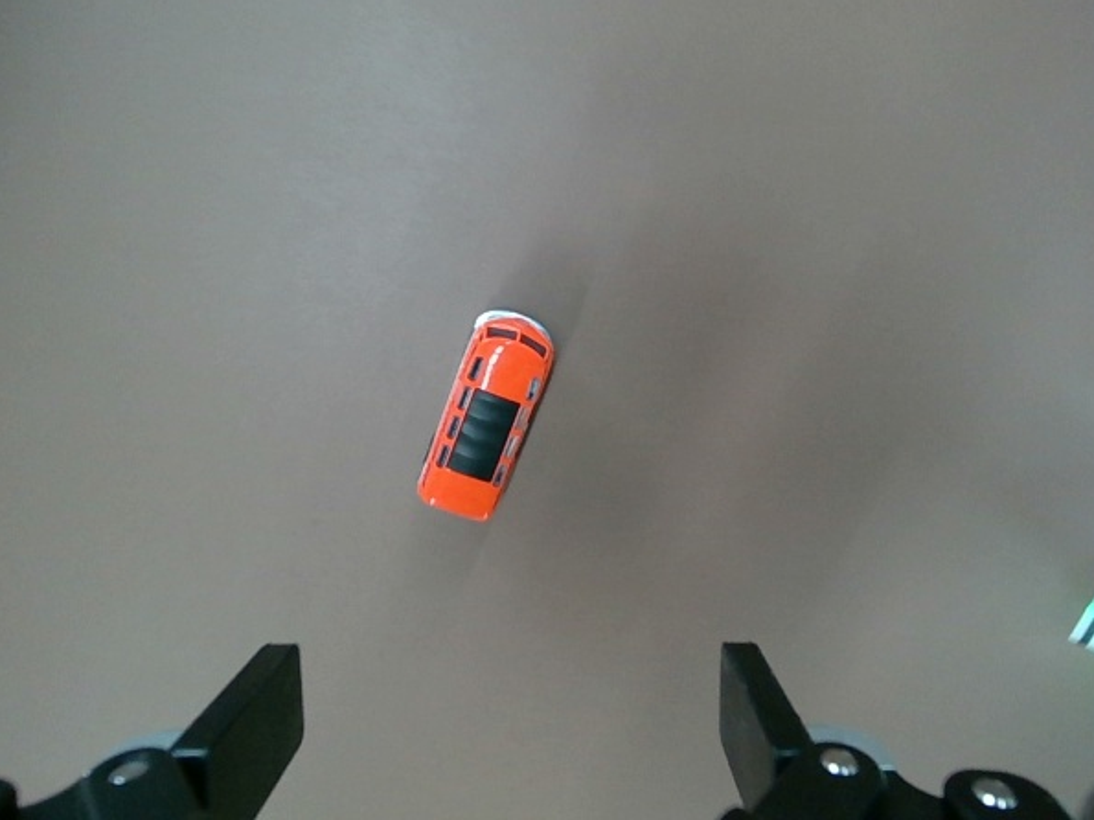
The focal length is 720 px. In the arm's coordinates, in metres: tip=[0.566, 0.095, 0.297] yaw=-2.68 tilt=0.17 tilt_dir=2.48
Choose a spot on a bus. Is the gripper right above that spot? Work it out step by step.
Bus: pixel (490, 414)
Spot straight below the gripper: (506, 395)
Error right in the image ≈ -0.010 m
Error up in the image ≈ -0.011 m
Image right, in the arm's axes = (cos(yaw), sin(yaw)) = (cos(-2.68), sin(-2.68)) = (-0.895, -0.445)
Image up, in the arm's axes = (-sin(yaw), cos(yaw)) = (0.445, -0.895)
Move = error right × image right + error up × image up = -0.010 × (-0.895, -0.445) + (-0.011) × (0.445, -0.895) = (0.004, 0.014) m
Goal = tip + move = (0.566, 0.095) + (0.004, 0.014) = (0.570, 0.109) m
Distance to move = √(0.004² + 0.014²) = 0.015 m
Lined up (within 0.02 m)? 0.015 < 0.02, so yes
